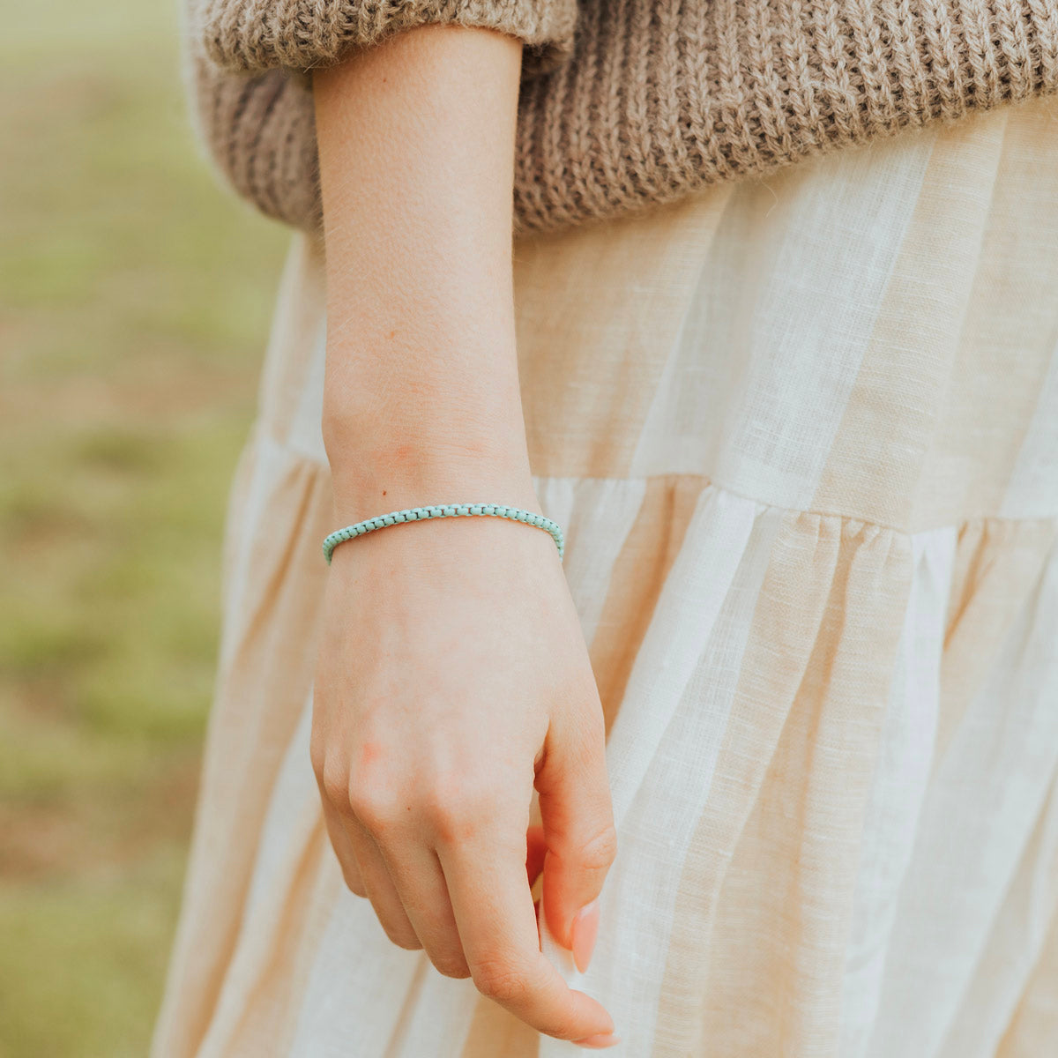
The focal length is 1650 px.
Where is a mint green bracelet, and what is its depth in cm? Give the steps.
Location: (444, 514)
Opposite edges: (324, 541), (555, 523)
Span in pixels = sqrt((555 - 324)^2 + (541 - 523)^2) = 232 px
Real span: about 6.2 cm
Depth = focal length * real span / span in pixels = 1650 * 6.2 / 232 = 44.1 cm
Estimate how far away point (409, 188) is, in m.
0.451
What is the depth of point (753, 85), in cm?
47.4
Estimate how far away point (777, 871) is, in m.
0.504
